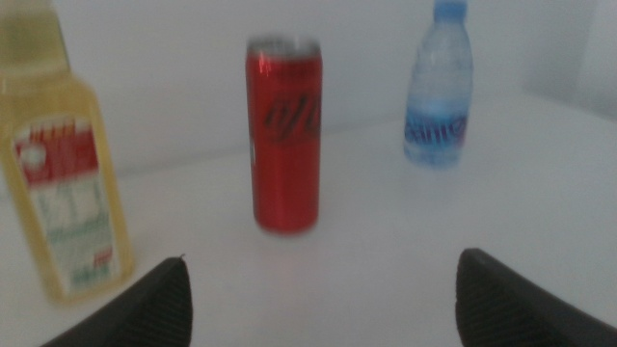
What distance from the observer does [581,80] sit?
0.789m

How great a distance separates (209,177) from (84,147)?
21.9cm

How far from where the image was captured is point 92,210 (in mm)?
272

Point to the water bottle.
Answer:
[437, 92]

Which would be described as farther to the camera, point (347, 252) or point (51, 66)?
point (347, 252)

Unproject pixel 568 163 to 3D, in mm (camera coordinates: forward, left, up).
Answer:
(489, -284, 14)

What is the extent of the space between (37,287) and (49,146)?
0.147 metres

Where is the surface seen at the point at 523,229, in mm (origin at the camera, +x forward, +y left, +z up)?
(379, -181, -47)

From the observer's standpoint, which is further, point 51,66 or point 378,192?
point 378,192

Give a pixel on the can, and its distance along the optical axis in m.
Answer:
(285, 135), 0.318 m

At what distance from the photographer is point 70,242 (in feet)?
0.901

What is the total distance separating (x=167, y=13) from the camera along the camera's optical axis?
430 millimetres

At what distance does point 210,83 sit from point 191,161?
0.092 meters

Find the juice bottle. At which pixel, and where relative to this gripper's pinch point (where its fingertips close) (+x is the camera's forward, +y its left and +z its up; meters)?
[63,183], offset (0.135, 0.149, 0.024)

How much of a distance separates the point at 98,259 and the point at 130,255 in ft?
0.081

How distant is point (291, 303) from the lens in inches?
12.07

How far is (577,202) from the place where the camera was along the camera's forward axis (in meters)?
0.416

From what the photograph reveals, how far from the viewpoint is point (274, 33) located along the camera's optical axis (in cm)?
48.8

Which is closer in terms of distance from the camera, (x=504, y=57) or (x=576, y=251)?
(x=576, y=251)

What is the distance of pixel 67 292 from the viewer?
0.292 m
